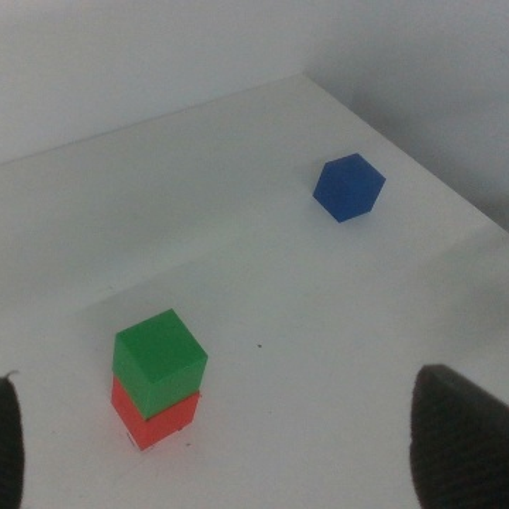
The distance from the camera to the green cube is 45.1 cm.
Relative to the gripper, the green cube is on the left.
